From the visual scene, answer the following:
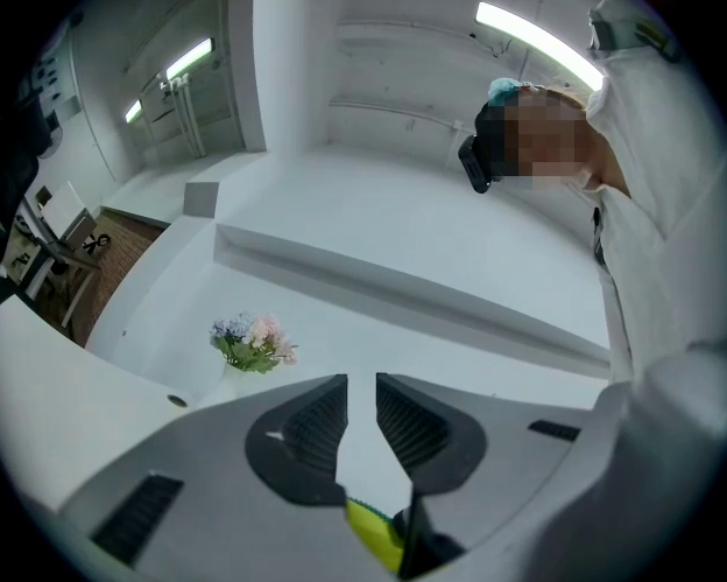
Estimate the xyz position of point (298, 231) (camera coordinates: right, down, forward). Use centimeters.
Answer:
(-30.2, -27.9, 77.1)

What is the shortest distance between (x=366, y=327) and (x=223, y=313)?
2.206 ft

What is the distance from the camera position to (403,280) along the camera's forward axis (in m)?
0.712

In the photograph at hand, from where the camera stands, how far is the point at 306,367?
2.000 feet

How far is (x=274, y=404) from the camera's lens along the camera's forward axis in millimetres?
66

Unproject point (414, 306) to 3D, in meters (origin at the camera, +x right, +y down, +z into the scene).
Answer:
(0.230, 0.069, 0.777)

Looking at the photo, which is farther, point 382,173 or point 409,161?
point 409,161

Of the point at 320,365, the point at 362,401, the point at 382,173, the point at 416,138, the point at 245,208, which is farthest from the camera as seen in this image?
the point at 416,138

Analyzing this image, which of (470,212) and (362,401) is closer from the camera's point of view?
(362,401)

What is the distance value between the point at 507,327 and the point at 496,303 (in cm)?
21.8

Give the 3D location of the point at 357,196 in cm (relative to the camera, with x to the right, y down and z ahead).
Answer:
(-3.8, -56.0, 96.5)

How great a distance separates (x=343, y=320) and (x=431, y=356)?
1.282 feet

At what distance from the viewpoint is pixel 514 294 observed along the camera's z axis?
65.8cm

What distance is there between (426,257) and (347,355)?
52.1 cm

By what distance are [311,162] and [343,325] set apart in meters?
1.404

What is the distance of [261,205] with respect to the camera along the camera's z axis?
888 millimetres

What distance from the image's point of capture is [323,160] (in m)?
1.308

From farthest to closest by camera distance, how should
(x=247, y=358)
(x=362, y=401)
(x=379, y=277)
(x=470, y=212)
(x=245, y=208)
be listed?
(x=470, y=212) > (x=245, y=208) > (x=379, y=277) > (x=362, y=401) > (x=247, y=358)

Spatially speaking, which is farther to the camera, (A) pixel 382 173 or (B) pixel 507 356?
(A) pixel 382 173

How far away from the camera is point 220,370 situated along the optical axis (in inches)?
22.03

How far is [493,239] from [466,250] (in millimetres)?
277

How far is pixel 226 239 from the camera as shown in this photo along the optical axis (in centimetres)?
89.5

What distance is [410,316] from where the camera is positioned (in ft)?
2.447
